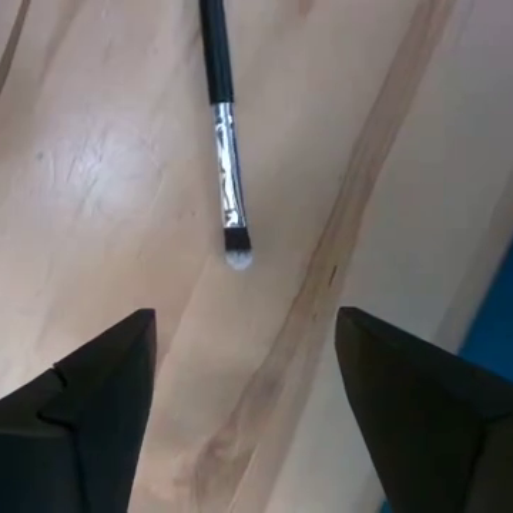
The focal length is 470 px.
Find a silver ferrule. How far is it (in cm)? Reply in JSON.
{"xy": [223, 109], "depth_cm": 15.0}
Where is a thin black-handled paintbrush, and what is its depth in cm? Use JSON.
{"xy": [238, 248], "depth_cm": 15.6}
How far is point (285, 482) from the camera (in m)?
0.173
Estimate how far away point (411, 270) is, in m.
0.165
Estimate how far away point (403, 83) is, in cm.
15.7
